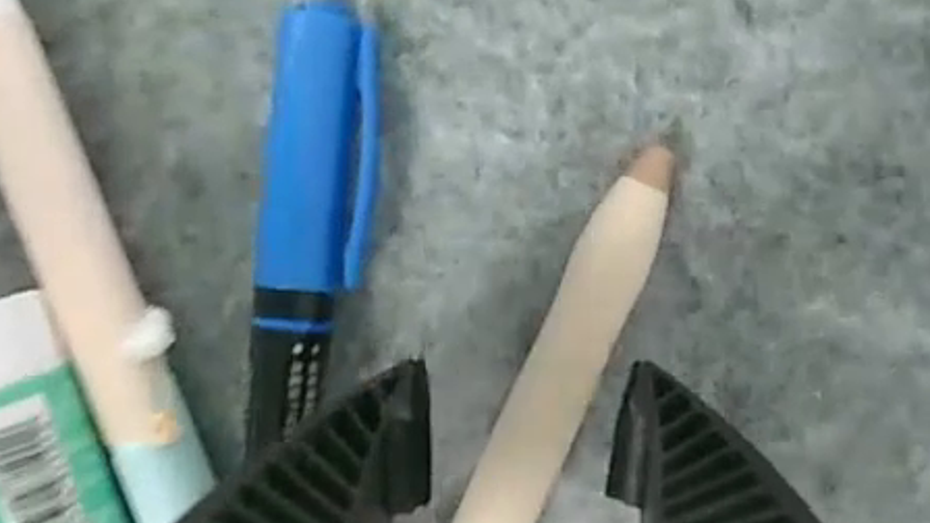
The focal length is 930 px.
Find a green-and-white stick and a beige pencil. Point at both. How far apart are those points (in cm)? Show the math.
Green-and-white stick: at (7, 453), depth ≈ 13.4 cm
Beige pencil: at (555, 347), depth ≈ 13.9 cm
Offset in the image plane ≈ 8.0 cm
Depth offset = 13.9 - 13.4 = 0.5 cm
Total distance = sqrt(offset in the image plane^2 + depth offset^2) = sqrt(8.0^2 + 0.5^2) = 8.0 cm
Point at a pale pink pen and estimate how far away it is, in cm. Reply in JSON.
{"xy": [38, 158], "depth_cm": 14.0}
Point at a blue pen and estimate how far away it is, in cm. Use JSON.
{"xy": [318, 189], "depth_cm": 13.6}
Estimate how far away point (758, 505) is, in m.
0.100
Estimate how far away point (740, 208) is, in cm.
13.6
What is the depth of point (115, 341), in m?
0.139
